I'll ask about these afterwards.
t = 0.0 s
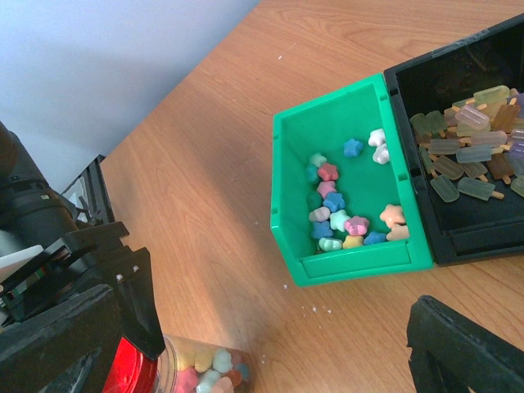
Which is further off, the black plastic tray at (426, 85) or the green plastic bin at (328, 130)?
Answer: The green plastic bin.
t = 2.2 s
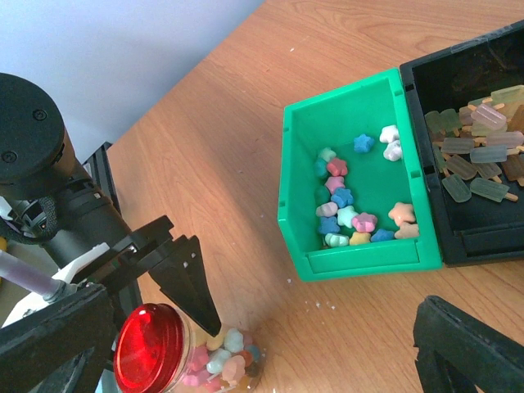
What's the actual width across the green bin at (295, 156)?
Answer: Roughly 12.0 centimetres.
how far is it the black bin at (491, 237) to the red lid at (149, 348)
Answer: Roughly 25.4 centimetres.
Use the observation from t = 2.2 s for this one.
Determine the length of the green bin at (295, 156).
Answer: Roughly 18.4 centimetres.
